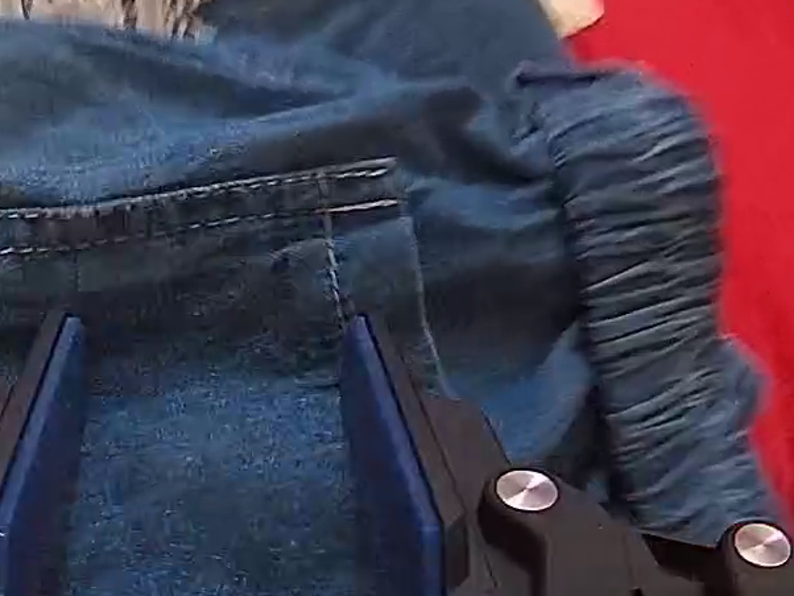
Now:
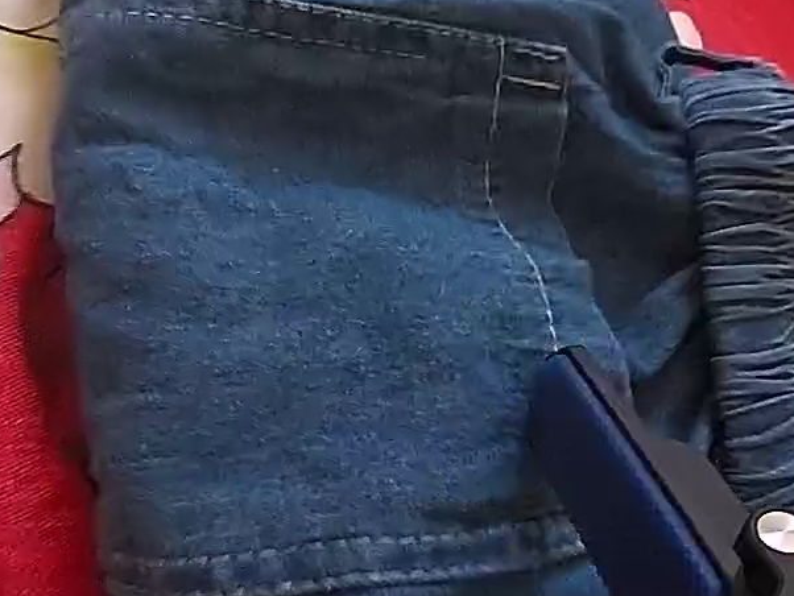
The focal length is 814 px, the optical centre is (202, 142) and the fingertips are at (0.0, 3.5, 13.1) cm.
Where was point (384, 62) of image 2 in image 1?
[195, 239]
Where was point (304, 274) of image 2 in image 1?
[150, 516]
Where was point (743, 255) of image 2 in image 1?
[629, 302]
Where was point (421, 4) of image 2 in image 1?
[220, 162]
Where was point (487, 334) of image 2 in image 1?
[348, 540]
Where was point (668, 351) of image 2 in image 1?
[566, 421]
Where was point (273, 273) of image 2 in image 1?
[119, 520]
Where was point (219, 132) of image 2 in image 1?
[36, 367]
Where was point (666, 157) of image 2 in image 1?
[534, 217]
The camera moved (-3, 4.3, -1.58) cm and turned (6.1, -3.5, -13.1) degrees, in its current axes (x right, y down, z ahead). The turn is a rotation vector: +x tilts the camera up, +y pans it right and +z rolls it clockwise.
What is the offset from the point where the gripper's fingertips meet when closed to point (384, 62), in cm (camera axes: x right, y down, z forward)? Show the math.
In image 1: (195, 239)
Lens distortion: small
Without the rotation = (195, 239) rotated by (-6.1, 3.5, 13.1) degrees = (212, 329)
Parallax in y = 329 − 62 = 267 px
Pixels from centre = 329 − 142 = 187 px
Depth = (focal length × move down − pixels from centre × move ahead) / parallax = (814 × 4.3 − 187 × (-1.58)) / 267 = (3500.2 − (-295.46)) / 267 = 3795.66 / 267 = 14.2 cm
Right of the camera = (x − centre x) × depth / focal length = (384 − 202) × 14.2 / 814 = 3.2 cm
Down from the camera = (y − centre y) × depth / focal length = (62 − 142) × 14.2 / 814 = -1.4 cm
From the fingertips = (right, down, depth) − fingertips = (3.2, -1.4, 14.2) − (0.0, 3.5, 13.1) = (3.2, -4.9, 1.1) cm
Between the fingers? no
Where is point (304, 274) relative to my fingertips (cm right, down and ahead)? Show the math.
In image 1: (150, 516)
Lens distortion: large, but it has little effect on this depth
Without the rotation = (150, 516) rotated by (-6.1, 3.5, 13.1) degrees = (100, 606)
Parallax in y = 606 − 274 = 332 px
Pixels from centre = 606 − 142 = 464 px
Depth = (focal length × move down − pixels from centre × move ahead) / parallax = (814 × 4.3 − 464 × (-1.58)) / 332 = (3500.2 − (-733.12)) / 332 = 4233.32 / 332 = 12.8 cm
Right of the camera = (x − centre x) × depth / focal length = (304 − 202) × 12.8 / 814 = 1.6 cm
Down from the camera = (y − centre y) × depth / focal length = (274 − 142) × 12.8 / 814 = 2.1 cm
From the fingertips = (right, down, depth) − fingertips = (1.6, 2.1, 12.8) − (0.0, 3.5, 13.1) = (1.6, -1.4, -0.3) cm
Between the fingers? maybe
